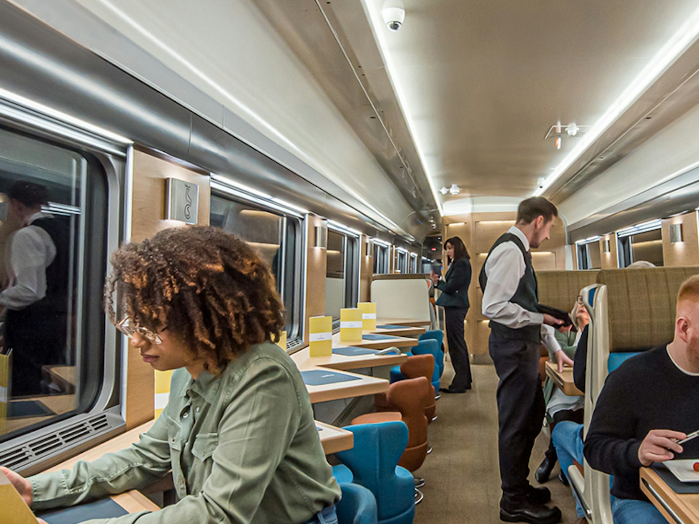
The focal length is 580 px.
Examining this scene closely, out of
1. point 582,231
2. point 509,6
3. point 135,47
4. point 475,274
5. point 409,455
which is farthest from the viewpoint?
point 475,274

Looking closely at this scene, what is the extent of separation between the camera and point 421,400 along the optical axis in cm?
313

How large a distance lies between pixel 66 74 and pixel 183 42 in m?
1.17

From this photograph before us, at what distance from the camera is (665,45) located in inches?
174

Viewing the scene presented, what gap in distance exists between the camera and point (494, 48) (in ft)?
15.6

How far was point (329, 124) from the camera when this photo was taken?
6199 millimetres

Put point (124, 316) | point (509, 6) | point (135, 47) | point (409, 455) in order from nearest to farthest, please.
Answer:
point (124, 316)
point (135, 47)
point (409, 455)
point (509, 6)

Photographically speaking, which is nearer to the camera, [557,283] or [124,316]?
[124,316]

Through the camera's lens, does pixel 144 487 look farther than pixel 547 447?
No

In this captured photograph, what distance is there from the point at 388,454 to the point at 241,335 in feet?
3.13

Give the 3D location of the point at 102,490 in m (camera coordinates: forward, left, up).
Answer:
(1.63, 0.65, -0.63)

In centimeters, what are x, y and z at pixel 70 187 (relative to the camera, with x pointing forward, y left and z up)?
(272, 113, 28)

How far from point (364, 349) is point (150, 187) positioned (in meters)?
2.42

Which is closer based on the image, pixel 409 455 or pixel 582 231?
pixel 409 455

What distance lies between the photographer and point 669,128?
20.2 feet

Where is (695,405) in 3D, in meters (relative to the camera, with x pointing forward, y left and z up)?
(1.89, -1.26, -0.52)

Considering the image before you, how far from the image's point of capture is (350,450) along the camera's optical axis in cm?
219

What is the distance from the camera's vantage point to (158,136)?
2778mm

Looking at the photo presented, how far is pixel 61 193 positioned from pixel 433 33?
118 inches

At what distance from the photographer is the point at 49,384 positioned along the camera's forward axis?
2589 mm

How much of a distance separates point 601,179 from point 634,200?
90.0 inches

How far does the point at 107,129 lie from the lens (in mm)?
2438

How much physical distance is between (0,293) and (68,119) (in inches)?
26.3
